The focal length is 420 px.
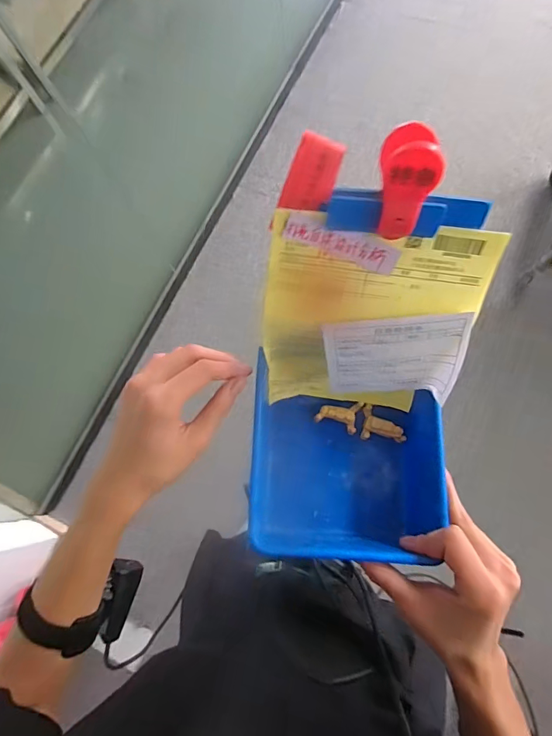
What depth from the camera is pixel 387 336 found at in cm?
30.4

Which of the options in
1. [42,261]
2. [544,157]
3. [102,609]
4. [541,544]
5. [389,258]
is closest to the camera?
[389,258]

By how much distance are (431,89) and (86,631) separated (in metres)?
2.367

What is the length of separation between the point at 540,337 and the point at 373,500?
1.477 meters

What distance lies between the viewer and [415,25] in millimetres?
2020

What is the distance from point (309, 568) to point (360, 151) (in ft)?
5.832

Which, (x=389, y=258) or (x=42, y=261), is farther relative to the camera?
(x=42, y=261)

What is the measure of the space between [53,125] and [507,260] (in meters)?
2.084

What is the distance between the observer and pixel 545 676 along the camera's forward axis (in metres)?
1.369

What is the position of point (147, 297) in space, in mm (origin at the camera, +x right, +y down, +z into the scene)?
(-536, -294, 1761)

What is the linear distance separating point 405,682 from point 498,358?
55.53 inches

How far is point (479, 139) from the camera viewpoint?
1.829m

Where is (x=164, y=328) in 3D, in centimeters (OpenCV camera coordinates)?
(-43.1, -15.2, 162.5)

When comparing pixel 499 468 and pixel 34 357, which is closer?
pixel 499 468

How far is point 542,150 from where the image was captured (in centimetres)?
175.5

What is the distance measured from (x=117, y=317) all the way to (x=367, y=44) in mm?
1746

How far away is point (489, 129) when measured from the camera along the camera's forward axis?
184.5cm

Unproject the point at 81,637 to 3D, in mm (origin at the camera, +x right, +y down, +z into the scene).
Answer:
(-171, 236, 370)

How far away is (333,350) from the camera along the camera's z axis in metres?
0.323

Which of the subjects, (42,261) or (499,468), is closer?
(499,468)

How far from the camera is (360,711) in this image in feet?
1.423

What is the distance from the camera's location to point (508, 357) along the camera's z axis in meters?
1.597

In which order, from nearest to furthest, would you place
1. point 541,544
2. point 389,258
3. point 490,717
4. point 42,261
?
point 389,258, point 490,717, point 541,544, point 42,261
